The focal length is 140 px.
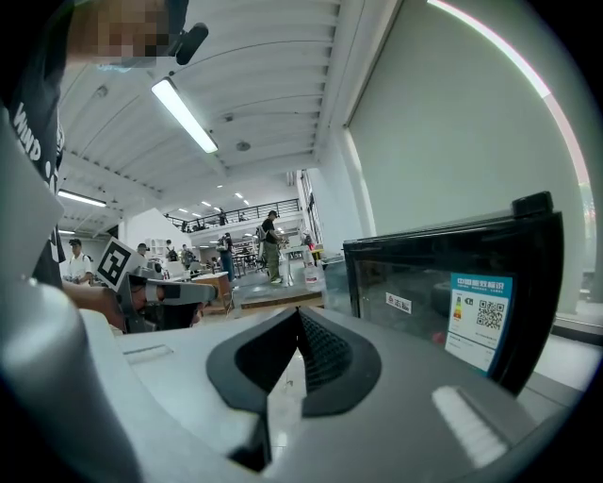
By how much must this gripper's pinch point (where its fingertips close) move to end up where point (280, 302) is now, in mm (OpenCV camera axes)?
(-304, 1026, 2184)

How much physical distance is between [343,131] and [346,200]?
3.233 feet

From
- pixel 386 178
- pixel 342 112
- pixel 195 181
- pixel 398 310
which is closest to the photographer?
pixel 398 310

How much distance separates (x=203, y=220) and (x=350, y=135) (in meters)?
5.569

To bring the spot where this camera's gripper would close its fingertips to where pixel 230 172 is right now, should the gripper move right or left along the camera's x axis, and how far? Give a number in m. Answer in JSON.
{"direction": "left", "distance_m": 1.393}

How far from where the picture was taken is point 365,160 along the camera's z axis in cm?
148.9

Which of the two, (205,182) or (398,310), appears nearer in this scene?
(398,310)

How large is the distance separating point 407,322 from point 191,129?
219.6 centimetres

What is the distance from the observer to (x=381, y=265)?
0.779 ft

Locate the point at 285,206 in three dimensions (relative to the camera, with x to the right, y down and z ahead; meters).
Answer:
(-0.457, -1.189, 5.048)

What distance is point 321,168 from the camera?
8.471 feet

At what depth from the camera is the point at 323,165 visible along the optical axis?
8.077ft

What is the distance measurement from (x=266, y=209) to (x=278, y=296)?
11.200 feet

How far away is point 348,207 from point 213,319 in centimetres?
293.1

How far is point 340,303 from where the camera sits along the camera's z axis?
5.005 ft

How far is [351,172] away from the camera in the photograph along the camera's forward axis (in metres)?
1.624

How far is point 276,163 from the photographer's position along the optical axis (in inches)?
103.45

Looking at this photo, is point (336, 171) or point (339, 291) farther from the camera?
point (336, 171)

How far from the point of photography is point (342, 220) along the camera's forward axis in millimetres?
2149

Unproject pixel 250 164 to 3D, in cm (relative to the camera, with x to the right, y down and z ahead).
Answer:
(-97.9, -150.4, 260.4)

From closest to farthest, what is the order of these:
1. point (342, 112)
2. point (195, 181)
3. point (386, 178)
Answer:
point (386, 178) → point (342, 112) → point (195, 181)

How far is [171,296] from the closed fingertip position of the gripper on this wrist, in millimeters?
173

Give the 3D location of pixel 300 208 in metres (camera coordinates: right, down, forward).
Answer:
(0.054, -1.117, 5.047)

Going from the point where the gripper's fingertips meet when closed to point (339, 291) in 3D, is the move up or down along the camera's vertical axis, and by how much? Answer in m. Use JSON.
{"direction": "down", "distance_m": 0.540}

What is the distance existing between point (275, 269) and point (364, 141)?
2772 mm

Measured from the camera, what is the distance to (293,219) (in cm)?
503.8

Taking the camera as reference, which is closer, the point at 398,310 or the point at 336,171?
the point at 398,310
